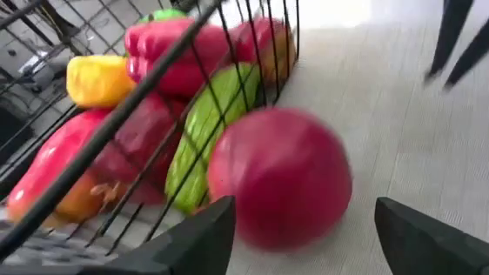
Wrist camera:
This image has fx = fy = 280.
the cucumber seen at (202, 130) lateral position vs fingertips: Left: 6 centimetres.
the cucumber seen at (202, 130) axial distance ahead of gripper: 9 centimetres.
